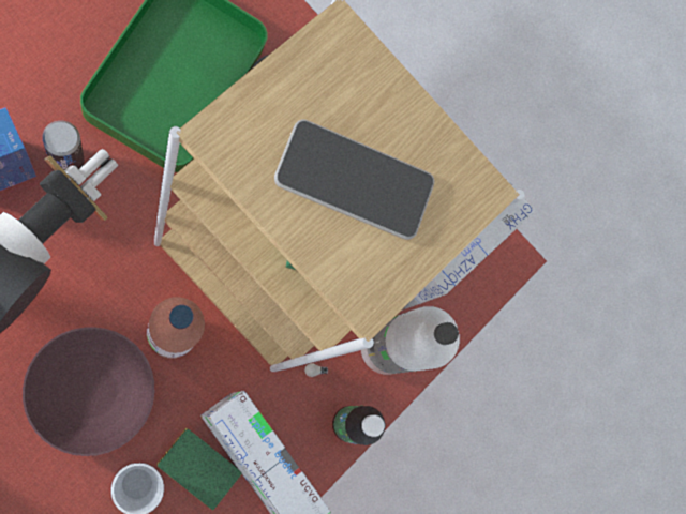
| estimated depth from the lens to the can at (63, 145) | 4 feet |
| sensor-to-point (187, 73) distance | 5 feet |
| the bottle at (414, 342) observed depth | 4 feet |
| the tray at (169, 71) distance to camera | 5 feet |
